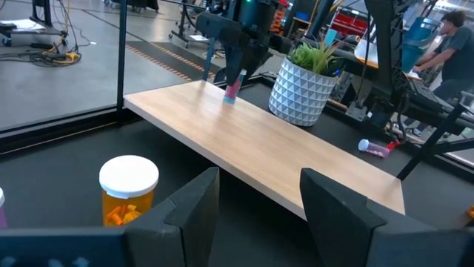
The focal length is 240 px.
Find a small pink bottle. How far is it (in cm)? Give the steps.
Pixel: (369, 147)
Edges: (358, 143), (388, 153)
Apparent size = √((388 - 358)² + (153 - 143)²) = 32 px
Actual size ≈ 7.9 cm
Depth = focal length × actual size / apparent size = 240 × 7.9 / 32 = 59.2 cm
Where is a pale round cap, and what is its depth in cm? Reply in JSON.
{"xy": [129, 173], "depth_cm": 19.1}
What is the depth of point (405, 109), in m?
0.581
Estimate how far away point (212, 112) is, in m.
0.392
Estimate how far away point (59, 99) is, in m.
1.529
